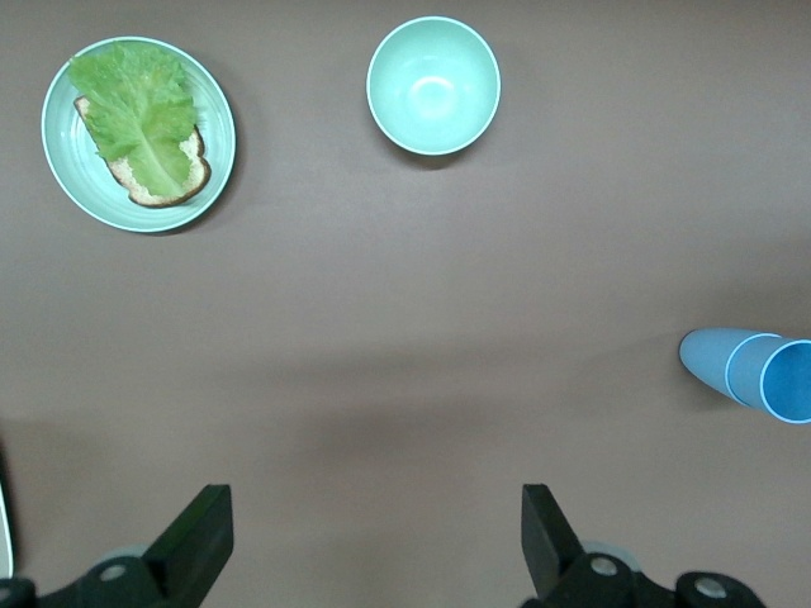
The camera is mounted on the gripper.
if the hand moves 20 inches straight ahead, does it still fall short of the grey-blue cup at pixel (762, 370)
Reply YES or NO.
NO

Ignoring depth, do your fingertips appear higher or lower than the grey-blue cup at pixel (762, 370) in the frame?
lower

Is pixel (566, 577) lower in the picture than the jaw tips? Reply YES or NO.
YES

